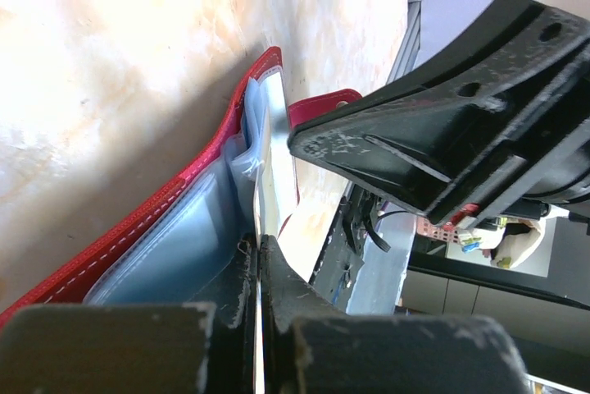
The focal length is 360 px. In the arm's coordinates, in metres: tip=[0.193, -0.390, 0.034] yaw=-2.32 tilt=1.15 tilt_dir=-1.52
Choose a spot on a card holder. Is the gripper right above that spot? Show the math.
Card holder: at (64, 287)
Spot straight below the gripper: (215, 234)
Error right in the picture ~ -0.075 m
Error up in the picture ~ 0.004 m
Picture right, in the arm's axes = (cos(yaw), sin(yaw)) = (cos(-2.32), sin(-2.32)) = (-0.681, -0.732)
Picture up, in the arm's axes = (-sin(yaw), cos(yaw)) = (0.732, -0.681)
Move = error right * picture right + error up * picture up = -0.075 * (-0.681, -0.732) + 0.004 * (0.732, -0.681) = (0.054, 0.052) m
New position = tip + move = (0.193, -0.390) + (0.054, 0.052) = (0.247, -0.338) m
Length of the move = sqrt(0.054**2 + 0.052**2) = 0.075 m
Lined up (within 0.02 m)? 0.075 >= 0.02, so no
